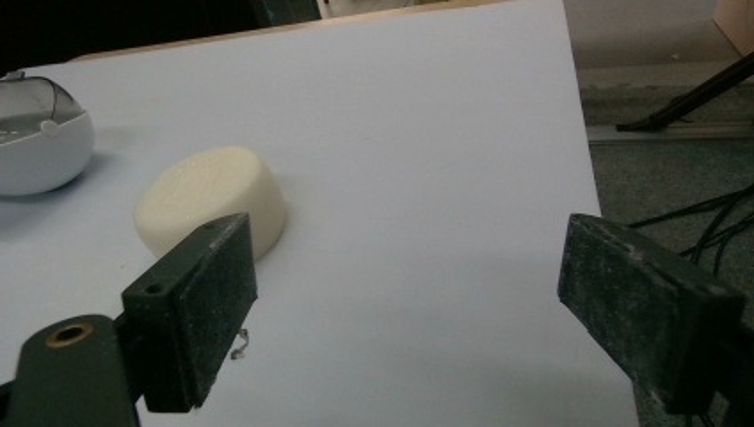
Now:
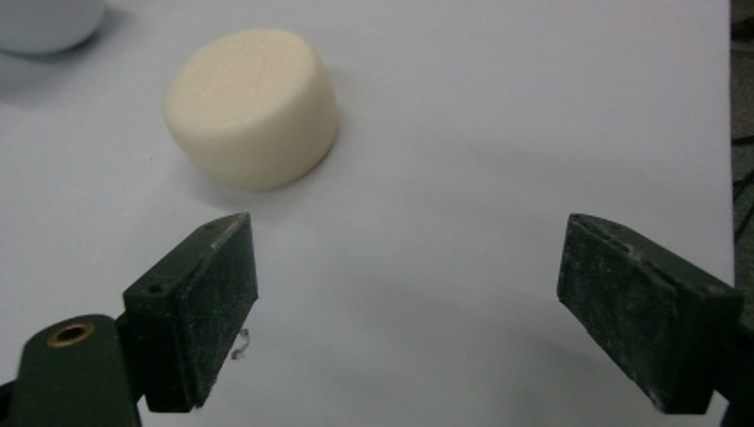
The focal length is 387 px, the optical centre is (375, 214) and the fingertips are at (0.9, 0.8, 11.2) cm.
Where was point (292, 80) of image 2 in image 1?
[241, 179]
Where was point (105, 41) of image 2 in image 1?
[89, 180]
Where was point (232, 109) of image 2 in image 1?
[190, 206]
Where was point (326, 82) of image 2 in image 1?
[272, 181]
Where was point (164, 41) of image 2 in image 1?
[141, 173]
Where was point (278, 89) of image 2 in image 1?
[229, 187]
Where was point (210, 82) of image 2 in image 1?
[174, 190]
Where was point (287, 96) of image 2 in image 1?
[236, 191]
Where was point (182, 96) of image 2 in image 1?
[149, 203]
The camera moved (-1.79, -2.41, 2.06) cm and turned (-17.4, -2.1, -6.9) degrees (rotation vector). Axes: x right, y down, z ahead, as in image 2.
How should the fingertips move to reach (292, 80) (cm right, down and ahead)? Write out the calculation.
In image 1: (241, 179)
Lens distortion: small
Without the rotation = (241, 179) rotated by (17.4, 2.1, 6.9) degrees = (259, 38)
Parallax in y = 38 − 80 = -42 px
Pixels from centre = 38 − 214 = -176 px
Depth = (focal length × move down − pixels from centre × move ahead) / parallax = (387 × (-2.41) − (-176) × 2.06) / (-42) = (-932.67 − (-362.56)) / (-42) = -570.11 / (-42) = 13.6 cm
Right of the camera = (x − centre x) × depth / focal length = (292 − 375) × 13.6 / 387 = -2.9 cm
Down from the camera = (y − centre y) × depth / focal length = (80 − 214) × 13.6 / 387 = -4.7 cm
From the fingertips = (right, down, depth) − fingertips = (-2.9, -4.7, 13.6) − (0.9, 0.8, 11.2) = (-3.8, -5.5, 2.4) cm
Between the fingers? no
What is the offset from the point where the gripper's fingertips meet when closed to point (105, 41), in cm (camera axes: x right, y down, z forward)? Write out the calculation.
In image 1: (89, 180)
Lens distortion: small
Without the rotation = (89, 180) rotated by (17.4, 2.1, 6.9) degrees = (100, 20)
Parallax in y = 20 − 41 = -21 px
Pixels from centre = 20 − 214 = -194 px
Depth = (focal length × move down − pixels from centre × move ahead) / parallax = (387 × (-2.41) − (-194) × 2.06) / (-21) = (-932.67 − (-399.64)) / (-21) = -533.03 / (-21) = 25.4 cm
Right of the camera ≈ -17.9 cm
Down from the camera ≈ -11.5 cm
From the fingertips = (right, down, depth) − fingertips = (-17.9, -11.5, 25.4) − (0.9, 0.8, 11.2) = (-18.8, -12.3, 14.2) cm
Between the fingers? no
